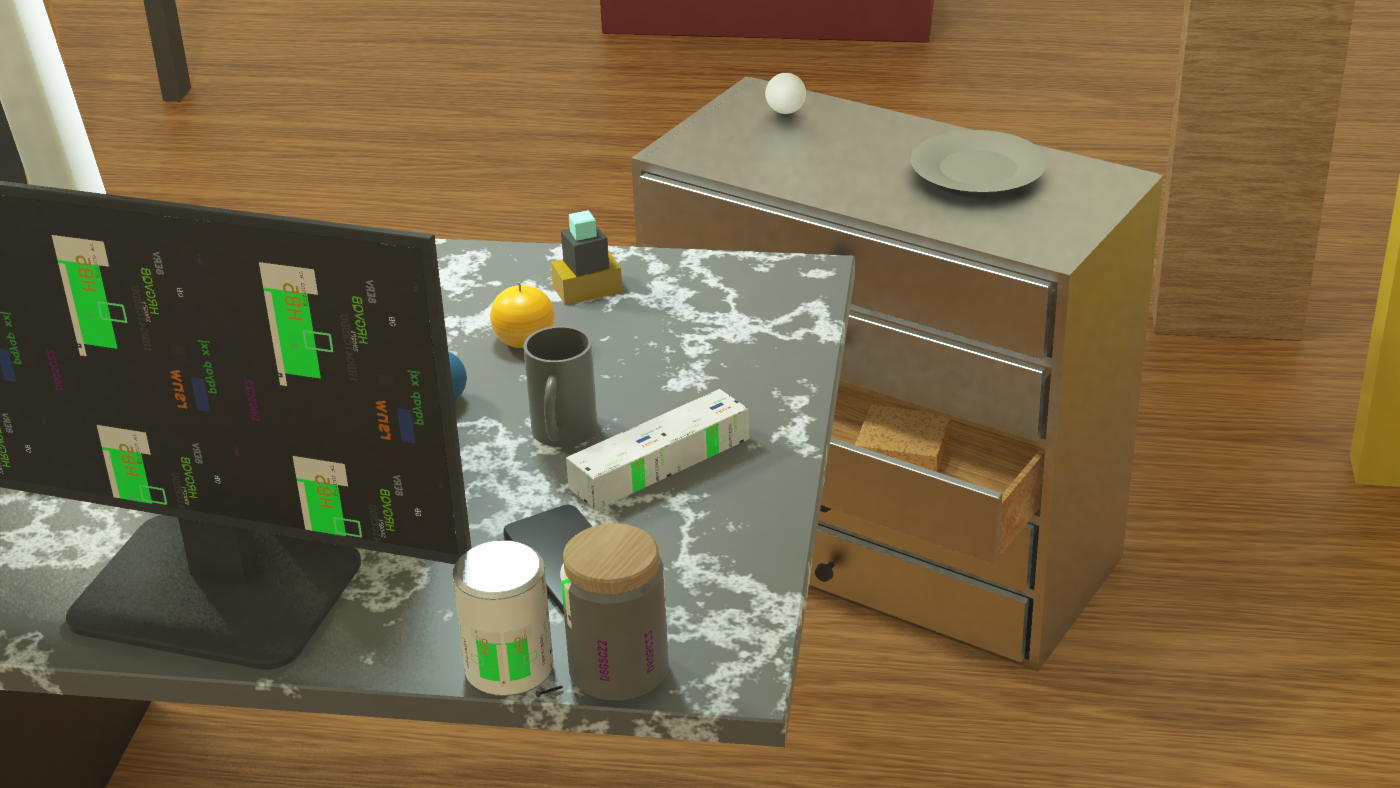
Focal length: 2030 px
<question>Depth comparison between the box @ (657, 449) and the jar @ (615, 612): which is farther?</question>
<answer>box</answer>
<question>Depth comparison between the cube @ (585, 253) and pixel (166, 587): which is farther?</question>
<answer>cube @ (585, 253)</answer>
<question>Depth comparison between the can @ (503, 617) and pixel (1292, 286): which is farther?</question>
<answer>pixel (1292, 286)</answer>
<question>Depth comparison between pixel (3, 352) and pixel (74, 735): which is farther?</question>
<answer>pixel (74, 735)</answer>
<question>Depth comparison between pixel (1203, 654) and pixel (62, 175): which is farther?</question>
<answer>pixel (1203, 654)</answer>
<question>Could you work out the distance between the box @ (657, 449) and the cube @ (585, 253), in m?</question>
<answer>0.35</answer>
